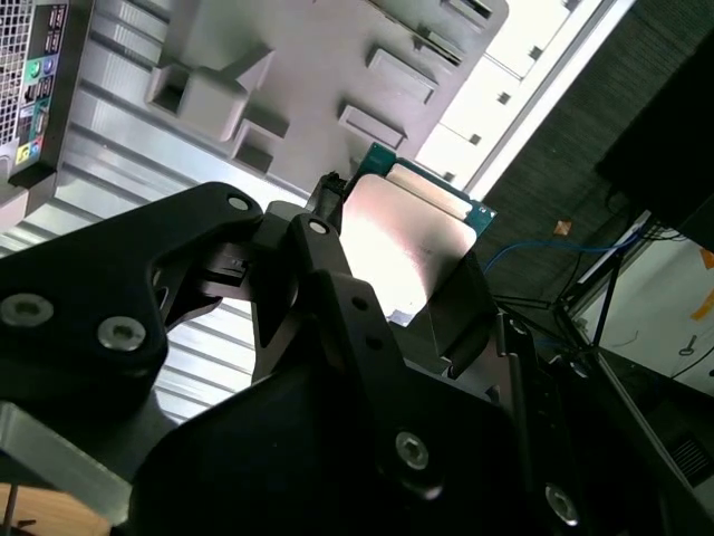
distance from camera to the cpu at (404,239) ... 151 mm
farther of the spot at (482,399) and the spot at (363,44) ... the spot at (363,44)
the spot at (353,25) camera range ... 327 mm
the spot at (74,169) distance to camera ... 382 mm
the spot at (186,408) z distance from camera ... 557 mm
viewer distance to the spot at (552,294) ... 1483 mm
camera-to-spot at (594,293) distance ... 1307 mm
